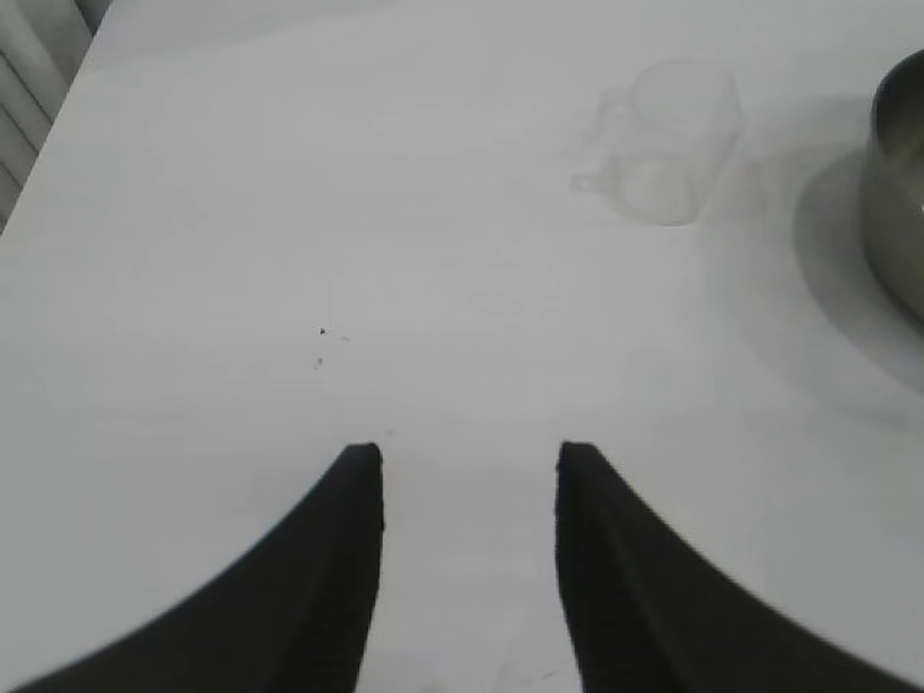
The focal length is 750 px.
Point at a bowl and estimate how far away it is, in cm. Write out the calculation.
Pixel: (898, 189)
Endpoints: (892, 68), (892, 295)
Size in pixels = 295 - 68 = 227 px
True size ≈ 12.6 cm
Depth = focal length * true size / size in pixels = 750 * 12.6 / 227 = 41.6 cm
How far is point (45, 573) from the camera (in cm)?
37.4
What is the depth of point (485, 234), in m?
0.47
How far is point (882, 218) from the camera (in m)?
0.41
